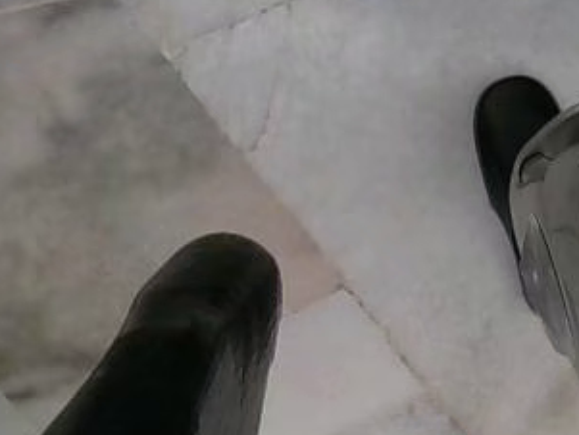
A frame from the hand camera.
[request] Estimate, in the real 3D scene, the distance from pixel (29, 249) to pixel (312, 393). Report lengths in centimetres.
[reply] About 26.5 cm.
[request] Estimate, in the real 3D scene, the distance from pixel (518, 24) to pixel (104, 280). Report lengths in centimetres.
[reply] About 39.4 cm.
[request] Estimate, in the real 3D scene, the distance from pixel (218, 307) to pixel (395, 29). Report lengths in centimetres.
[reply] About 54.2 cm.
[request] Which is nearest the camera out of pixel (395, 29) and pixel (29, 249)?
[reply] Pixel (395, 29).
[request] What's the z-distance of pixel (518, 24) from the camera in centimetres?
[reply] About 57.3 cm.
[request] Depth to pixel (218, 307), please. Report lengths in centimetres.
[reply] About 8.1 cm.
